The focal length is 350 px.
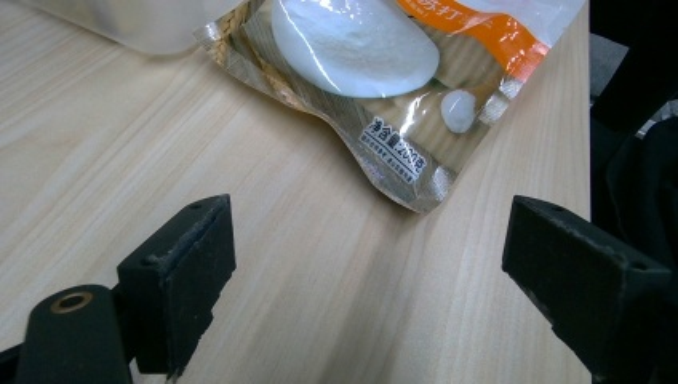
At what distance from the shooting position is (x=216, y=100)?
0.593 feet

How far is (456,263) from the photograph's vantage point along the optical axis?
15.4cm

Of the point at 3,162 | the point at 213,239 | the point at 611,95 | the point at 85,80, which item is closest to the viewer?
the point at 213,239

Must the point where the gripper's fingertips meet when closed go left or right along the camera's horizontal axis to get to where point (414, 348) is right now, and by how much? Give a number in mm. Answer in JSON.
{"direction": "right", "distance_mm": 19}

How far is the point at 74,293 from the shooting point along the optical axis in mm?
61

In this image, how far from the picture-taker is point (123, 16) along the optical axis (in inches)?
6.31

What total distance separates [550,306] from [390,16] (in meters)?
0.174

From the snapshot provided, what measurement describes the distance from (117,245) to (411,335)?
120 mm

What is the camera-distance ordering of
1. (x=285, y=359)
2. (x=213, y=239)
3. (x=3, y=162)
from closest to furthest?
(x=213, y=239), (x=285, y=359), (x=3, y=162)

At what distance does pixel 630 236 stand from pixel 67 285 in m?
0.323

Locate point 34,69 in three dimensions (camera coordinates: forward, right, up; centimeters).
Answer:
(17.2, -15.2, 6.1)

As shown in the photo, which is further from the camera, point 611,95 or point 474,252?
point 611,95

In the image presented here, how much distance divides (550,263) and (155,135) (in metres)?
0.165

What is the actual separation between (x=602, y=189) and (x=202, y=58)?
311 millimetres

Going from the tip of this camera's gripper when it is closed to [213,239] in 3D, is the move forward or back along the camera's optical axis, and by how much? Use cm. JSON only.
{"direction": "back", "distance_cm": 3.2}

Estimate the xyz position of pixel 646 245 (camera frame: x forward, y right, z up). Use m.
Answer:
(0.229, 0.204, -0.035)

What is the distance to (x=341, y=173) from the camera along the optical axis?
0.169 metres

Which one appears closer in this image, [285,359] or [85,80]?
[285,359]

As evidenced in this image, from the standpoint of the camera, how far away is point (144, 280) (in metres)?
0.061

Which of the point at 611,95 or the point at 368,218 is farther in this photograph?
the point at 611,95

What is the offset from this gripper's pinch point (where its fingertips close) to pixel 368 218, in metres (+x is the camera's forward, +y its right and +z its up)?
(0.045, 0.004, -0.004)

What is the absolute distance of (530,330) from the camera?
0.143 m

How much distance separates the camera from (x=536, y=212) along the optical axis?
0.086 m

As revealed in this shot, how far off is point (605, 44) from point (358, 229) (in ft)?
6.112

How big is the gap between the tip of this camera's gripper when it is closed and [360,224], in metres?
0.043

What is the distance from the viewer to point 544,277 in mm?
83

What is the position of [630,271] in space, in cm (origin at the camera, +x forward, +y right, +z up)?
(6.2, 5.3, -1.4)
